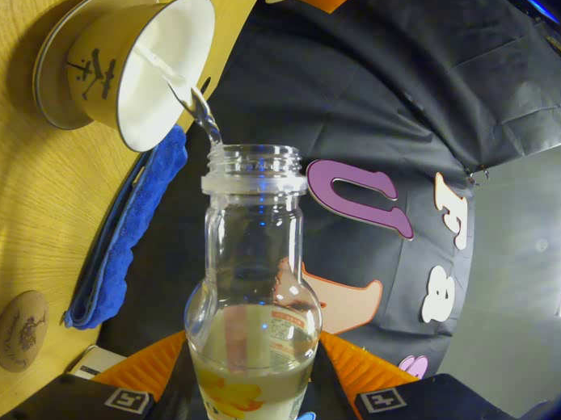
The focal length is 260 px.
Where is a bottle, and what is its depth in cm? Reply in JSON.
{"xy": [254, 308], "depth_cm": 9.3}
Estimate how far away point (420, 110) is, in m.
0.89
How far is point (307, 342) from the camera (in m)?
0.10
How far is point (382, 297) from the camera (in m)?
0.67
